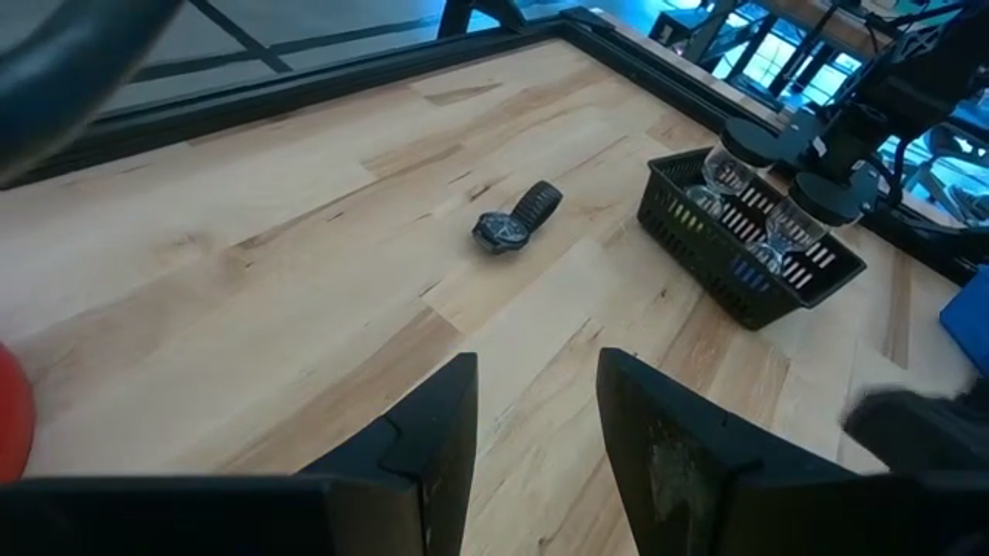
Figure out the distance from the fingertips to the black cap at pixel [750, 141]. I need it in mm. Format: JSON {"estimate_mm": 317}
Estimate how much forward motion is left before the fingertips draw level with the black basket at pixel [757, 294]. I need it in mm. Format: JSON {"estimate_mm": 233}
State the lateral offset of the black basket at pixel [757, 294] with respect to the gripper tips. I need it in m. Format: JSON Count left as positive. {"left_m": -0.173}
